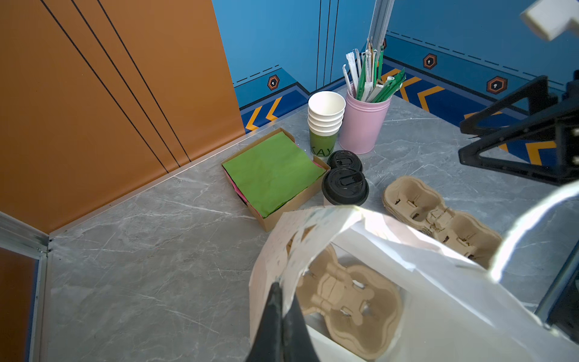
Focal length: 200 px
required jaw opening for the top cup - 8.9 centimeters.
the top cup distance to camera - 48.7 centimeters.
